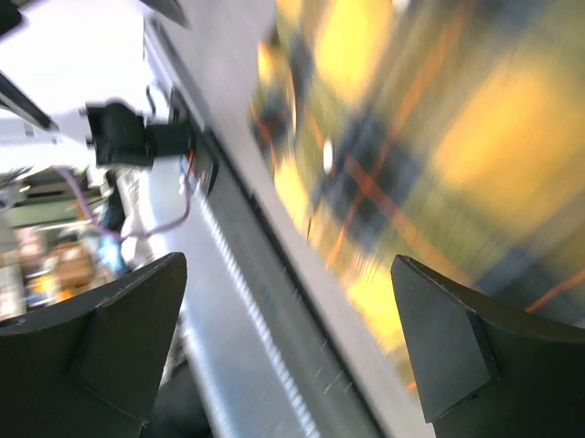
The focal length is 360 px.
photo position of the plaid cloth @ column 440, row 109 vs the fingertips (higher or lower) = higher
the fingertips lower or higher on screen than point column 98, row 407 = higher
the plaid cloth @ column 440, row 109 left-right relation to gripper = right
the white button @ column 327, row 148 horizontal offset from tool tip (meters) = right 0.025
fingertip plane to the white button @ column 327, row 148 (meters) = 0.106
